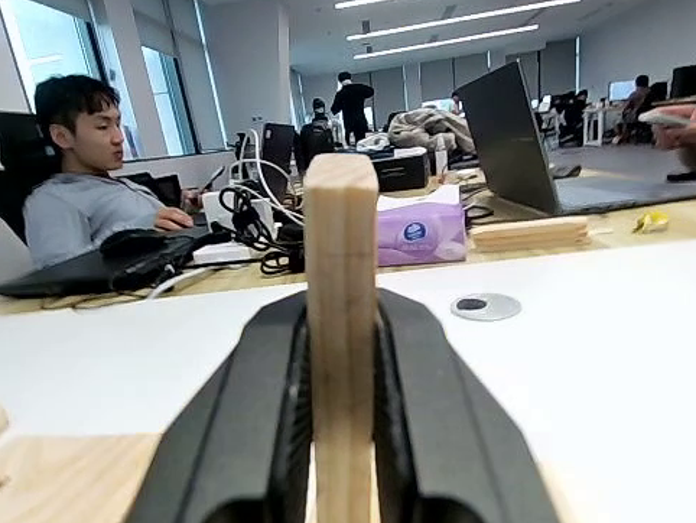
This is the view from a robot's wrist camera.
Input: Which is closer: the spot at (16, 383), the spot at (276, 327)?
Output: the spot at (276, 327)
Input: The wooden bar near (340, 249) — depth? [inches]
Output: 3.0 in
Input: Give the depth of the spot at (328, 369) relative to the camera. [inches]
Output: 3.3 in
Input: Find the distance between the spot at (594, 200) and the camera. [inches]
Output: 28.3 in
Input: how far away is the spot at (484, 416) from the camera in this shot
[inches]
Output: 2.4 in
